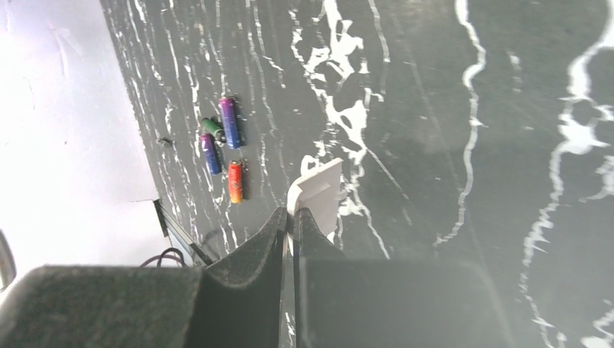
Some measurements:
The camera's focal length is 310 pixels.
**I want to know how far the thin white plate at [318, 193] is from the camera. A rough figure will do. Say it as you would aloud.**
fourteen centimetres

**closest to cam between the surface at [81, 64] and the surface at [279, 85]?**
the surface at [279, 85]

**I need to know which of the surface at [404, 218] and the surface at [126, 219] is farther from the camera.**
the surface at [126, 219]

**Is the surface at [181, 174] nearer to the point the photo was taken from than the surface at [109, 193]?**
yes

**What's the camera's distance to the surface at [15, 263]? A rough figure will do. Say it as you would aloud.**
fifty-nine centimetres

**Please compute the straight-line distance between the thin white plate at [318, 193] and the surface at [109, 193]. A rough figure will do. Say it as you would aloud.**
sixty-seven centimetres

